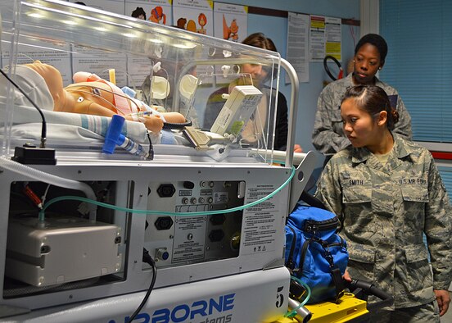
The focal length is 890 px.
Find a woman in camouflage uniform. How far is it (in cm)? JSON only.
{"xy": [336, 91], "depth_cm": 474.0}
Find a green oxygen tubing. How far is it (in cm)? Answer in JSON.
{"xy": [164, 212], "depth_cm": 230.9}
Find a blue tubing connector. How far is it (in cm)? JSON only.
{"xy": [114, 134], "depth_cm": 230.1}
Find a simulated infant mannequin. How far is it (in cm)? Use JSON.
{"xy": [99, 98], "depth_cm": 249.6}
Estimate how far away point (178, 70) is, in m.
2.963
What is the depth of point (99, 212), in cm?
231.4
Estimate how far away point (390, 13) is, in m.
5.800
